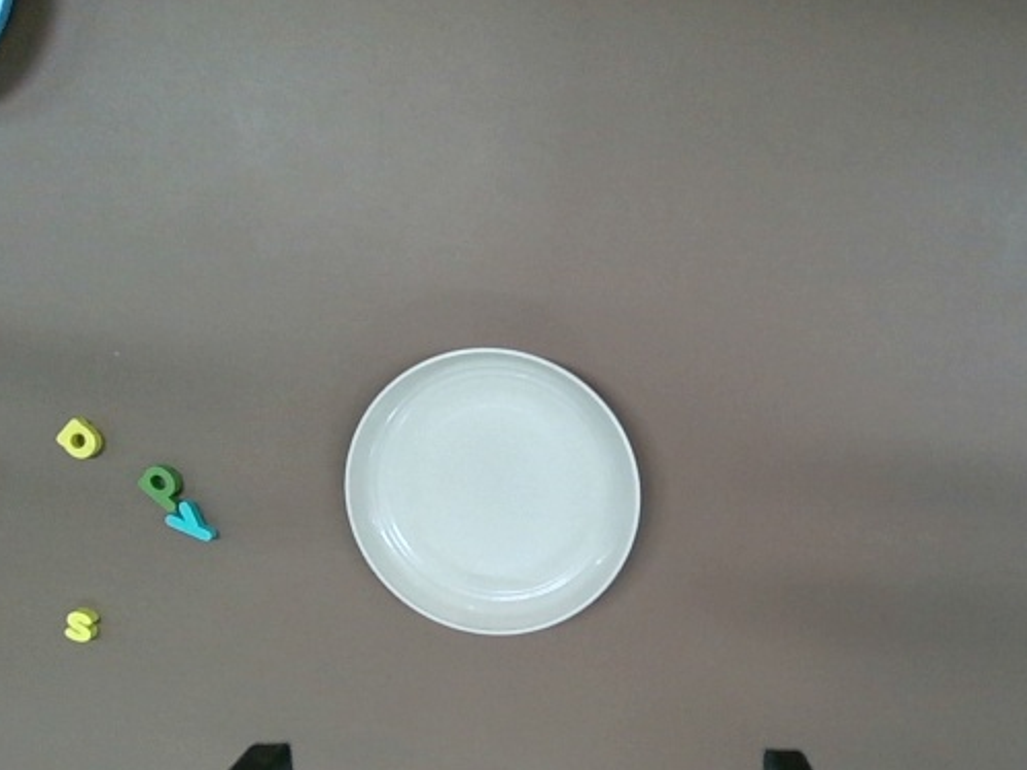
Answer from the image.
Q: So how far away from us is the beige plate in this picture? (in centimetres) Just the number.
A: 55.0
Q: Can you tell how far the green letter near (161, 484) is from the camera? (in centimetres) Just the number.
A: 57.2
Q: Give your best guess for how wide the beige plate is. (in centimetres) Just the number.
A: 20.0
Q: Guess how far the yellow rounded letter near (81, 439) is from the lens. (in centimetres) Just the number.
A: 56.7
